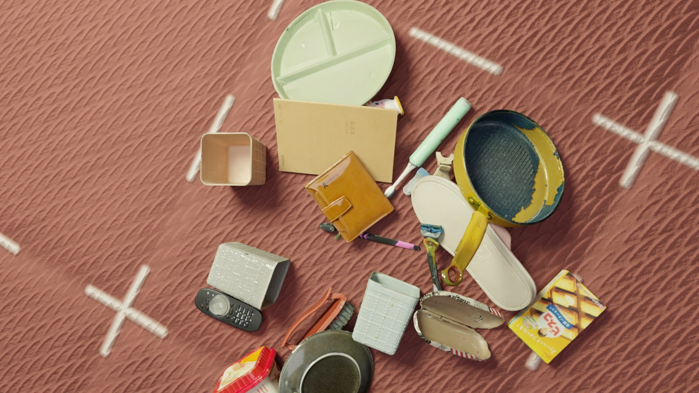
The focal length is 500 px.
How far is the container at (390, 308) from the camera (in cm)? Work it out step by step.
Edges: (399, 279), (371, 348)
Real size across the view ≈ 12.9 cm
Size in the image = √((399 − 371)² + (348 − 279)²) = 74 px
Distance = focal length × real size / size in the image = 500 × 12.9 / 74 = 87.2 cm
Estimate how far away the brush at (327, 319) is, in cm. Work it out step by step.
Edges: (289, 350), (346, 296)
Real size across the view ≈ 14.0 cm
Size in the image = √((346 − 289)² + (350 − 296)²) = 79 px
Distance = focal length × real size / size in the image = 500 × 14.0 / 79 = 88.6 cm
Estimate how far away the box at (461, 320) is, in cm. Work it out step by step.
Edges: (413, 320), (490, 350)
Real size across the view ≈ 13.7 cm
Size in the image = √((490 − 413)² + (350 − 320)²) = 83 px
Distance = focal length × real size / size in the image = 500 × 13.7 / 83 = 82.5 cm
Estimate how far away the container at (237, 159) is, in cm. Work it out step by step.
Edges: (201, 159), (266, 159)
Real size across the view ≈ 11.7 cm
Size in the image = 266 − 201 = 65 px
Distance = focal length × real size / size in the image = 500 × 11.7 / 65 = 90.0 cm
